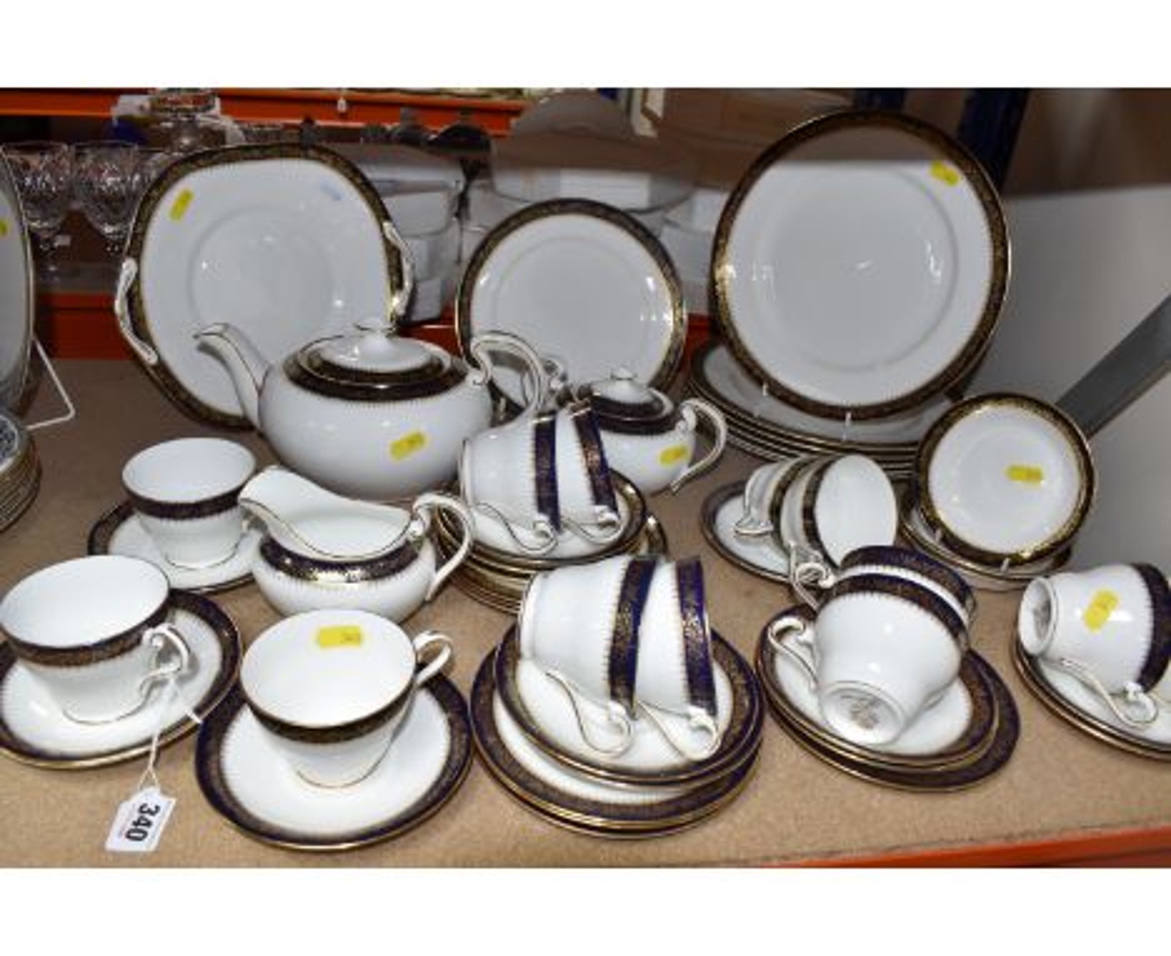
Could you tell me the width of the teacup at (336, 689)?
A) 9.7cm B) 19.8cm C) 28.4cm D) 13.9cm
A
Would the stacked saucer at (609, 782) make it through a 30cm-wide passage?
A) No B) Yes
B
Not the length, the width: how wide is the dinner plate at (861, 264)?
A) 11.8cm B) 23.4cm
B
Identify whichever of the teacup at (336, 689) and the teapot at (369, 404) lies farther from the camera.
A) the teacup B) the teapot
B
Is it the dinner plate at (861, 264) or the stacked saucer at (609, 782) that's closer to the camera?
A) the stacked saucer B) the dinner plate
A
